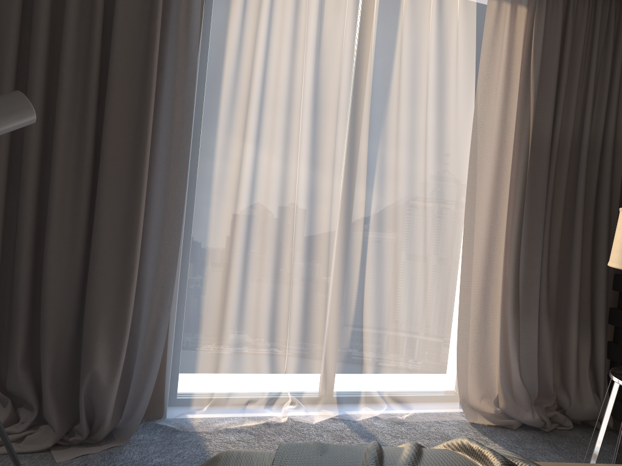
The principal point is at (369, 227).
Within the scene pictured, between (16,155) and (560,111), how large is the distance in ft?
8.89

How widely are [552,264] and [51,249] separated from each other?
2.50 metres

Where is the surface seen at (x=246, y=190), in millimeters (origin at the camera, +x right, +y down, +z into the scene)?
(-604, -185, 2628)

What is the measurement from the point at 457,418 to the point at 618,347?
3.31ft

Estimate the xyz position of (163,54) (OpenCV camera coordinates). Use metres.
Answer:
(-0.93, -0.78, 2.42)

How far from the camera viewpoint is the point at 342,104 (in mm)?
2745

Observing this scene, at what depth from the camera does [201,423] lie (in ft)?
8.43

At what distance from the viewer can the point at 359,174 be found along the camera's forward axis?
271 cm

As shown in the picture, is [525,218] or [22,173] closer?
[22,173]

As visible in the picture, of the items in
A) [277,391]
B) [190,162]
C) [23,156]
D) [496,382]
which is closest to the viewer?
[23,156]

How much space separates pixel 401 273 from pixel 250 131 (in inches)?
42.4

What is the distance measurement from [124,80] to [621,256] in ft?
7.00

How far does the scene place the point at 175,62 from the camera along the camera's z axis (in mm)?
2373

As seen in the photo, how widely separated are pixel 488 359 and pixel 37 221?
230 centimetres

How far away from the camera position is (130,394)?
2379mm

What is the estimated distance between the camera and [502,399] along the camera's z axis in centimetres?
297

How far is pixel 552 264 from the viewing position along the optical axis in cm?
305

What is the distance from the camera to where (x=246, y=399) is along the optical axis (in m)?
2.70

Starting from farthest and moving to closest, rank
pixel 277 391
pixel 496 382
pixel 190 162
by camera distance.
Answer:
1. pixel 496 382
2. pixel 277 391
3. pixel 190 162

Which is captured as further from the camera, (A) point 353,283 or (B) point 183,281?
(A) point 353,283

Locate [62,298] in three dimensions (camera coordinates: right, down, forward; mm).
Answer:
(-1287, 298, 2240)

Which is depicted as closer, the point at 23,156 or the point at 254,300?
the point at 23,156

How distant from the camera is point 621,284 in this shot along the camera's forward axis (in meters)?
3.06
